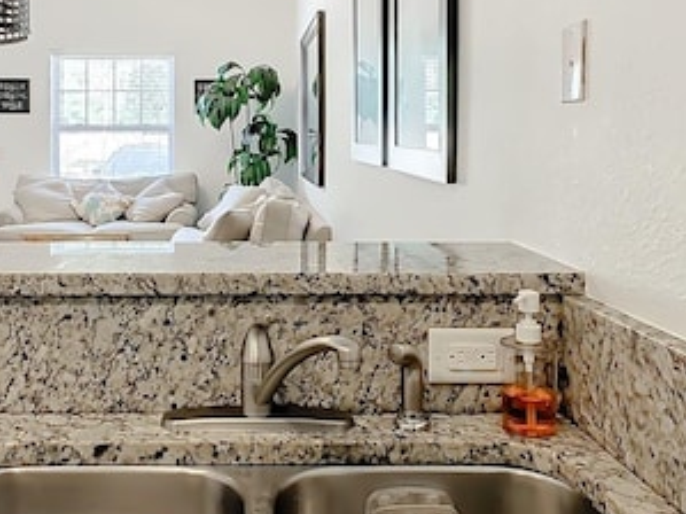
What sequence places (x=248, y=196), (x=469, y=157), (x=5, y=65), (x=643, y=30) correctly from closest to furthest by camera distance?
(x=643, y=30) → (x=469, y=157) → (x=248, y=196) → (x=5, y=65)

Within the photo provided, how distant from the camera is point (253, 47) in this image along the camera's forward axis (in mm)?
7604

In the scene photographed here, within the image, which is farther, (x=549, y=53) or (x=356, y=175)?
(x=356, y=175)

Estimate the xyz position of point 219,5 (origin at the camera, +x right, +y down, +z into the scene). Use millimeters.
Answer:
(-1165, -2362, 7536)

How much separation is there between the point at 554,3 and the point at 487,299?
504 mm

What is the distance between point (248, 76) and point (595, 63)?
586cm

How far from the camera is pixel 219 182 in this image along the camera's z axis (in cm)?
765

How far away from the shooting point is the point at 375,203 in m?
3.27

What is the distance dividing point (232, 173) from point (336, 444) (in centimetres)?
669

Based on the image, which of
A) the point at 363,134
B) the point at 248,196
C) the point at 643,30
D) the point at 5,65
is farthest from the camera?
the point at 5,65

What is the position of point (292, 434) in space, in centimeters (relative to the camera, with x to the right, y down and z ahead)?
(-7, 23, 110)

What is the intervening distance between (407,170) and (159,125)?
5574 millimetres

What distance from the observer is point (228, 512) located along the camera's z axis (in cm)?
106

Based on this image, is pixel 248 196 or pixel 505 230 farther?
pixel 248 196

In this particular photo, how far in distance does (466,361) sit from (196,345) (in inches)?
15.0

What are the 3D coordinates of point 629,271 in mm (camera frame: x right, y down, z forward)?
(358, 15, 1105)

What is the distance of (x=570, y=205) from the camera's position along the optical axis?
130 centimetres

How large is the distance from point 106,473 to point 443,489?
16.7 inches

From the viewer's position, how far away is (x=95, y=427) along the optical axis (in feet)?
3.60

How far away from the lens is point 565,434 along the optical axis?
1.15 meters

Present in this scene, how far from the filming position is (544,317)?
1.22 metres

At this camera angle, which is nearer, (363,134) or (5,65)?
(363,134)

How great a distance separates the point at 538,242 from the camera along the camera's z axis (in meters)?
1.44
